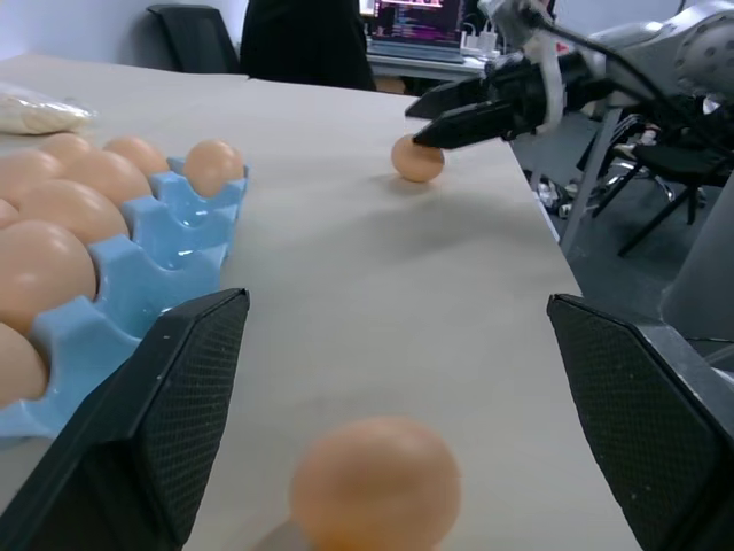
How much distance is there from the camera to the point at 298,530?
0.135 m

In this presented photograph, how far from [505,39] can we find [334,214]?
0.177 meters

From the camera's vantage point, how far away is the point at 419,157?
0.373 m

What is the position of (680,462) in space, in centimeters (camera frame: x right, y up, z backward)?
(4.3, -2.5, -6.1)

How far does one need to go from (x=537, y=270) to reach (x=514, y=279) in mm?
24

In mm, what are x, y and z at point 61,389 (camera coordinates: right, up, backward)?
(-98, -36, -144)

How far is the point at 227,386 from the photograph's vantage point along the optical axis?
3.56 inches

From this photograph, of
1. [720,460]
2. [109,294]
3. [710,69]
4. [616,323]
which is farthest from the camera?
[710,69]

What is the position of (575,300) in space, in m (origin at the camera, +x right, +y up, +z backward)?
(0.044, -0.005, -0.094)

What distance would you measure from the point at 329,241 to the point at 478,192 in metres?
0.166

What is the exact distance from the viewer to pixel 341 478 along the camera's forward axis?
0.124 meters

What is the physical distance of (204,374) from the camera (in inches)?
3.00

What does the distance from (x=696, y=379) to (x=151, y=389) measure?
0.076 metres

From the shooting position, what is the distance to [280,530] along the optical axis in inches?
5.29

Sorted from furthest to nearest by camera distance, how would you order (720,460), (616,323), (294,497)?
(294,497) > (616,323) > (720,460)

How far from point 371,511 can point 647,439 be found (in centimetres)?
7.4

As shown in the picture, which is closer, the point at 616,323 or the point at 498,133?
the point at 616,323

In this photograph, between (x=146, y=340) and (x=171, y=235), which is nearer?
(x=146, y=340)

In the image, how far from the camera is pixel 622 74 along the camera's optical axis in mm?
325

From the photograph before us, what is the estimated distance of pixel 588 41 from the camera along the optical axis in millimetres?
306

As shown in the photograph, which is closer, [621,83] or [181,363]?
[181,363]

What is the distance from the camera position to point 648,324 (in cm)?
7.4
